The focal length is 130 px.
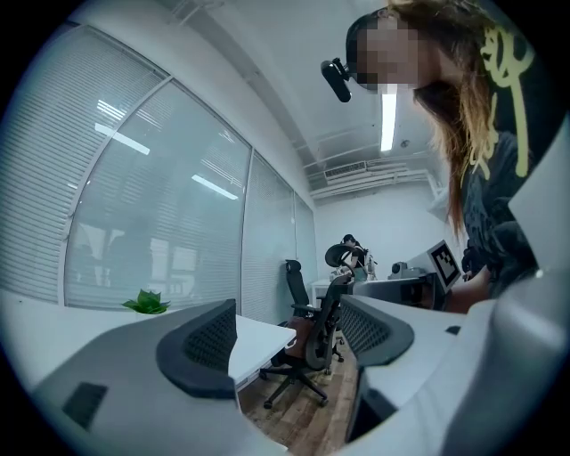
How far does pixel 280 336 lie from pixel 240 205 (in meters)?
1.032

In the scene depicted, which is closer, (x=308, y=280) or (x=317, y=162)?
(x=308, y=280)

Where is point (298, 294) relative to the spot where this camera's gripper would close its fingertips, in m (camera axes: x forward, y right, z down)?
(1.322, 0.134, 0.692)

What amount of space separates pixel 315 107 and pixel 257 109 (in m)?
0.914

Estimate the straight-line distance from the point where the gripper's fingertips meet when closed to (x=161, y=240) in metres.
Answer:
0.811

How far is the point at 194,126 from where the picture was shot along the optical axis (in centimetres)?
76.7

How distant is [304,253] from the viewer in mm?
2265

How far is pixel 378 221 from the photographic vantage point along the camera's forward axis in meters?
2.574

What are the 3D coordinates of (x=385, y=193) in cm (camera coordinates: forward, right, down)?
(263.1, 227.0, -80.8)

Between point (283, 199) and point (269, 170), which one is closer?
point (269, 170)

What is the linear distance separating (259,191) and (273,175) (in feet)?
1.601

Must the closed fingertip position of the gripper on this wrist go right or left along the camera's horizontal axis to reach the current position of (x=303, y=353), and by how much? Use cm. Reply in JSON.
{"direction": "right", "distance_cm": 9.7}

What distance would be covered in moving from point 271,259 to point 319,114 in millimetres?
2376

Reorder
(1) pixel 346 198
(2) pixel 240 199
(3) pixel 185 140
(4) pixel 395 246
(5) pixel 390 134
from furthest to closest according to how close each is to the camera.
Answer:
1. (1) pixel 346 198
2. (4) pixel 395 246
3. (5) pixel 390 134
4. (2) pixel 240 199
5. (3) pixel 185 140

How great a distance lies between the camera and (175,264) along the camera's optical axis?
611 mm

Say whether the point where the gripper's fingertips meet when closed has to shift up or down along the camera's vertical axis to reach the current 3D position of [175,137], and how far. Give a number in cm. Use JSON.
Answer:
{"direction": "up", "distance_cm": 66.0}

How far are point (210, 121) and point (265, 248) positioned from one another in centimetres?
132.0

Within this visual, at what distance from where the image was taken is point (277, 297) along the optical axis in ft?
4.605

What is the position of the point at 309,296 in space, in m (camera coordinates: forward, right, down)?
(2.201, 0.408, 1.187)

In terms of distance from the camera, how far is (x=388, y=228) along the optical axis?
7.988 feet

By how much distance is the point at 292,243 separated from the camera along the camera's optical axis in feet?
6.387

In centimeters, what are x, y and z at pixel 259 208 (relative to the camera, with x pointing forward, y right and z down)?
(138.3, -28.0, -20.9)

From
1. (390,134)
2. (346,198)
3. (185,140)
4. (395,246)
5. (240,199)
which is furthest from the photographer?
(346,198)

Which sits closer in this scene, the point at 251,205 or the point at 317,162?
the point at 251,205

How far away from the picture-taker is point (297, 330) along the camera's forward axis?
0.746 metres

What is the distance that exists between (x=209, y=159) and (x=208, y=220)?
1.603 feet

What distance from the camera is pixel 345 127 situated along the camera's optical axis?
1997 millimetres
